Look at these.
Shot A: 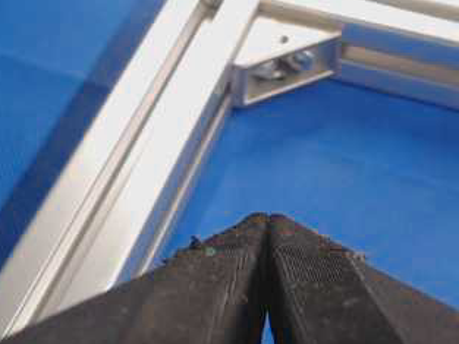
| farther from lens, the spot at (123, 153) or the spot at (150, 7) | The spot at (150, 7) |
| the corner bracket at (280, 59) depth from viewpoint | 12.4 inches |
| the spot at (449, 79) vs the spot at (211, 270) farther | The spot at (449, 79) |
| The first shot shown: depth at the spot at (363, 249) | 11.1 inches |
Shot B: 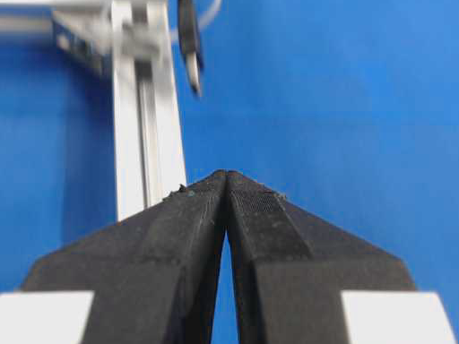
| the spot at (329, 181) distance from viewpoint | 11.4 inches |
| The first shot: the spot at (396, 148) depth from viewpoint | 12.2 inches |
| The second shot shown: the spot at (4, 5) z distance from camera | 11.2 inches |
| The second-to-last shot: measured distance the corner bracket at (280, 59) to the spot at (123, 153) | 2.7 inches |
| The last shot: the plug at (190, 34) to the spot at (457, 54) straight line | 8.5 inches |
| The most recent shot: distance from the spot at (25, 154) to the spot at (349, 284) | 8.8 inches |
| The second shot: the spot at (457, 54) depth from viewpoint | 14.7 inches |
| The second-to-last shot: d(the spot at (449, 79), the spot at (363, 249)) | 2.9 inches |
